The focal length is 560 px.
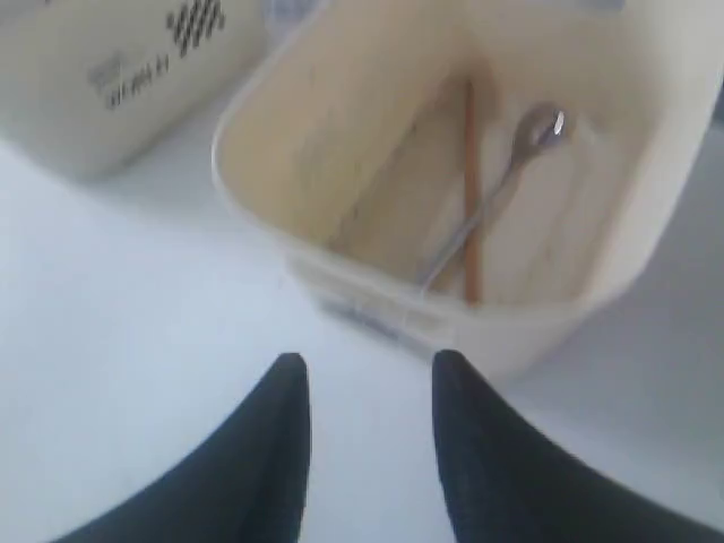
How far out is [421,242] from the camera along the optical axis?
0.363 meters

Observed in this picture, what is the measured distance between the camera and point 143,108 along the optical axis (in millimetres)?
379

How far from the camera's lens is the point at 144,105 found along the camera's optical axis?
0.379m

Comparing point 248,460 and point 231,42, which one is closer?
point 248,460

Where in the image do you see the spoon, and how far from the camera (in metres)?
[508, 170], 0.387 metres

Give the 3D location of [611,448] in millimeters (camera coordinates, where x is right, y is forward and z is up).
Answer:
(132, 296, -106)

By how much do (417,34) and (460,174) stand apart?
96mm

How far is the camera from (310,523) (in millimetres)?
287

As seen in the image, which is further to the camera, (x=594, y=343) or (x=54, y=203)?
(x=54, y=203)

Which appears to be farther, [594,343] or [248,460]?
[594,343]

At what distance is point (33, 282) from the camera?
1.201ft

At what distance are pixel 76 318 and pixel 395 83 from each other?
249mm

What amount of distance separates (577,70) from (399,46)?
0.123 meters

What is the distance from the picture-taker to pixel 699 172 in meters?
0.378

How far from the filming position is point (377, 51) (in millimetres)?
317

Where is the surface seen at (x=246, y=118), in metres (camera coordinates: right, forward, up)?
(-0.048, 0.235, 0.055)

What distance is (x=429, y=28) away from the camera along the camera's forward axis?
1.197 ft

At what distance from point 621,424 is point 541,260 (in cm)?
10.3
